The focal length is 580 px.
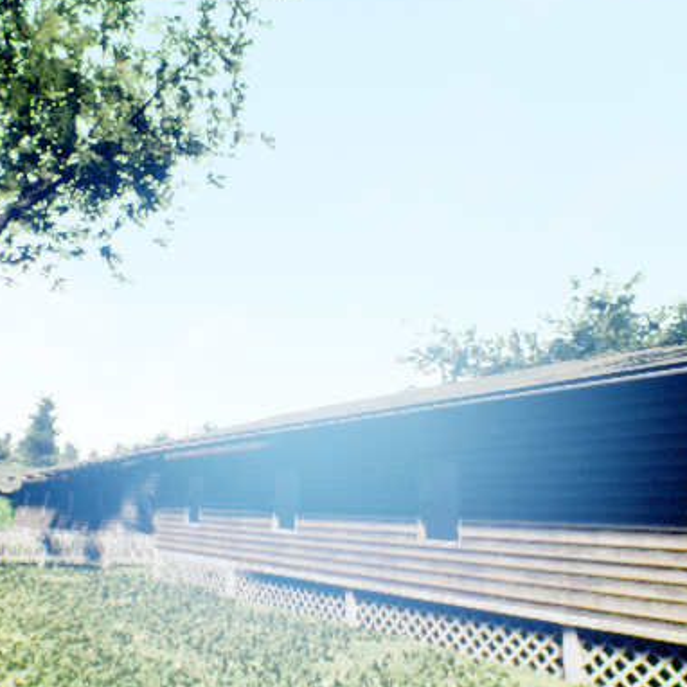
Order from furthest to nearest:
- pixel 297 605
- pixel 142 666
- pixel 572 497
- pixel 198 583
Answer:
1. pixel 198 583
2. pixel 297 605
3. pixel 572 497
4. pixel 142 666

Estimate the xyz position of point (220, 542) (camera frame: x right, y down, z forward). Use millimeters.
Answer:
(-3737, 6067, 16707)

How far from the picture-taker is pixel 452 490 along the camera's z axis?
15.5 meters

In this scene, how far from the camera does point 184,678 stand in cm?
721

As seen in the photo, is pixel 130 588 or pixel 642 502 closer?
pixel 642 502

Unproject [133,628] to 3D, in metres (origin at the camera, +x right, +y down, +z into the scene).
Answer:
(-4.09, 5.60, 10.59)

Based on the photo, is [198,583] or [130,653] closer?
[130,653]

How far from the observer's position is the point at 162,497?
2012cm

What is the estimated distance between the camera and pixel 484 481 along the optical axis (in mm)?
10734

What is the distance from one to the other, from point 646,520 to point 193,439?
1199 cm

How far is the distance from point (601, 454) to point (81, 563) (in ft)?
74.1

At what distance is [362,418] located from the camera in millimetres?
11743

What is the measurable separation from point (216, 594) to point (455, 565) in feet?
26.9

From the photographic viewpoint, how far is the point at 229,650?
902 cm

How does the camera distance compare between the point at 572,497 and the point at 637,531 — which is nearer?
the point at 637,531

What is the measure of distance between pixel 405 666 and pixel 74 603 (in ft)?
27.4

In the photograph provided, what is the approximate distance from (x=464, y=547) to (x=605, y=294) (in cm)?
3168

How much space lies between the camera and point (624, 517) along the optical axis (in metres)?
8.85

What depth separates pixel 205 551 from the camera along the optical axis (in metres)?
17.2

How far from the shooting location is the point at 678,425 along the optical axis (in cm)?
866

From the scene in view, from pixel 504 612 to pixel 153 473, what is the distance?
22.7 metres

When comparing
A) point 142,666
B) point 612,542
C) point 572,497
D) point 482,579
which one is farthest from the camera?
point 482,579

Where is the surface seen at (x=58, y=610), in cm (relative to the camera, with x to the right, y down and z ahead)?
(-608, 574, 1150)
